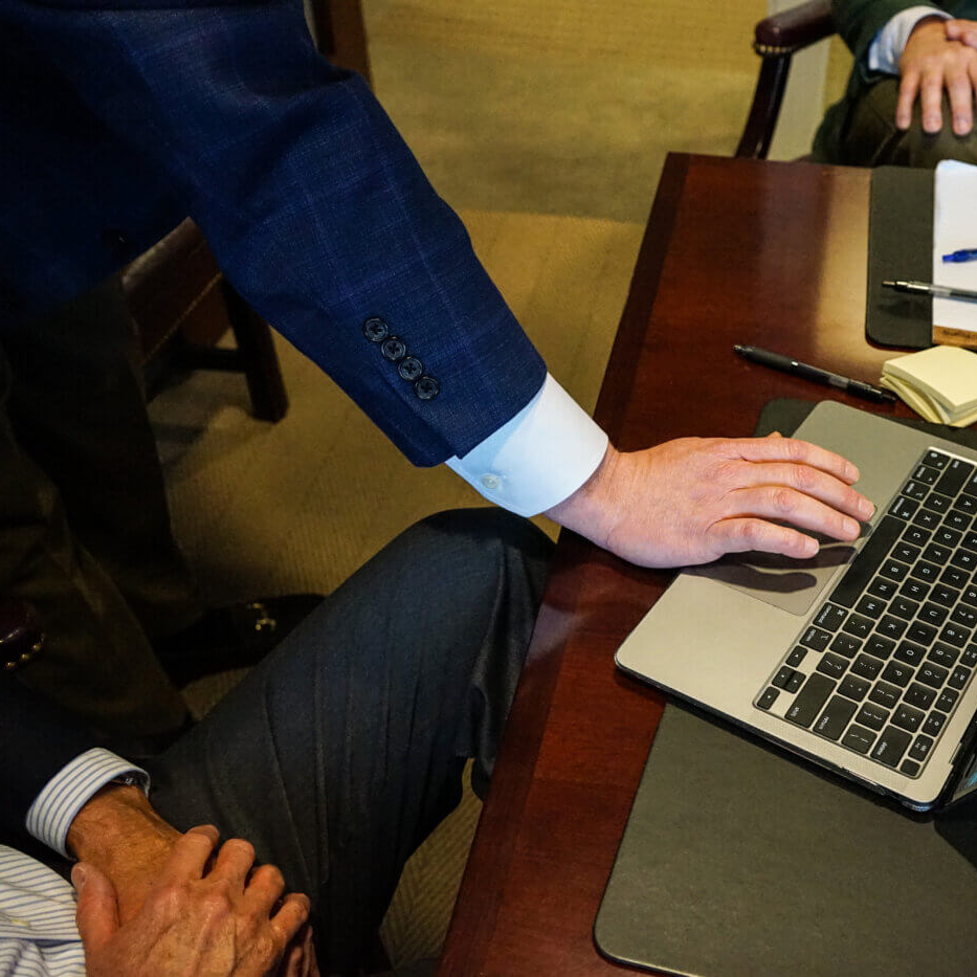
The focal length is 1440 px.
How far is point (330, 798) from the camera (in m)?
1.03
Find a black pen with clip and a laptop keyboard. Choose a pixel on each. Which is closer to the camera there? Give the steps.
Black pen with clip: pixel (815, 374), depth ~ 109.7 cm
Laptop keyboard: pixel (915, 611), depth ~ 91.5 cm
Depths: 91.5 < 109.7
Closer to the camera: laptop keyboard
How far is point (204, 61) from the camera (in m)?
0.86
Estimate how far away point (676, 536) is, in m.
0.95
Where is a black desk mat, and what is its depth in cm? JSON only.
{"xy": [898, 867], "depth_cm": 79.8}
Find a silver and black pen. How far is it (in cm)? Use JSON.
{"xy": [969, 295], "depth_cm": 116.5}
